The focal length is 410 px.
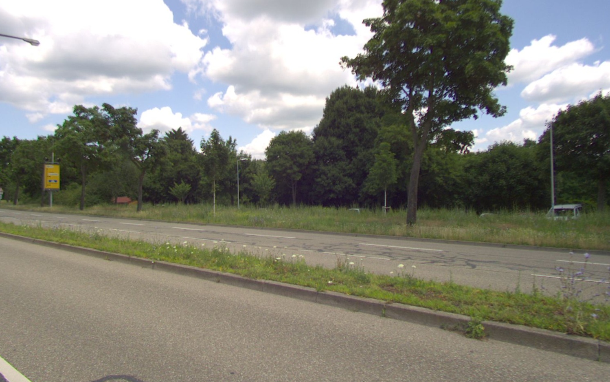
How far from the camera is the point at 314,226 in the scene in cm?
2117

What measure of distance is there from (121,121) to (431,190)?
30.9m

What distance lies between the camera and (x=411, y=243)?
1673cm

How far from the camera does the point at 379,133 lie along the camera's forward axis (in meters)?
46.4

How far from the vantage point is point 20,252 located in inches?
418

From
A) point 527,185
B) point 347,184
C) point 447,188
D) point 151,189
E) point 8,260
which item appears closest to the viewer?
point 8,260

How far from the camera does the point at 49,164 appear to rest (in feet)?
162

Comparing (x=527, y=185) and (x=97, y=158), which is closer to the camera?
(x=527, y=185)

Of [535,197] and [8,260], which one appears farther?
[535,197]

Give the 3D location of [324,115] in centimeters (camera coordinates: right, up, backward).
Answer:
(240, 936, -5217)

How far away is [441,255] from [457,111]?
8.15 meters

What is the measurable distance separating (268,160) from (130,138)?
1620 cm

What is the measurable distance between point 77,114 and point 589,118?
4488 cm

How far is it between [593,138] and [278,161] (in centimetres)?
2822

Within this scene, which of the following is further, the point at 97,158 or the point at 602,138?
the point at 97,158

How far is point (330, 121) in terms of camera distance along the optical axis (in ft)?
156

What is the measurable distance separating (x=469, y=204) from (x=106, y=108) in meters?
34.7

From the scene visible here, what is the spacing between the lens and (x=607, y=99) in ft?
98.6

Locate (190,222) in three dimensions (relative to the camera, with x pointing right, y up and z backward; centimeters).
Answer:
(-779, -211, -2708)

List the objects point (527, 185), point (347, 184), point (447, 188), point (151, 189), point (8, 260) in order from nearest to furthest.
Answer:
point (8, 260), point (527, 185), point (447, 188), point (347, 184), point (151, 189)

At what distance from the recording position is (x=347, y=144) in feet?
151

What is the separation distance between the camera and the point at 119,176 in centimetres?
5463

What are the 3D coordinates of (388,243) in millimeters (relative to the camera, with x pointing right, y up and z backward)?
(3273, -1999, -16444)
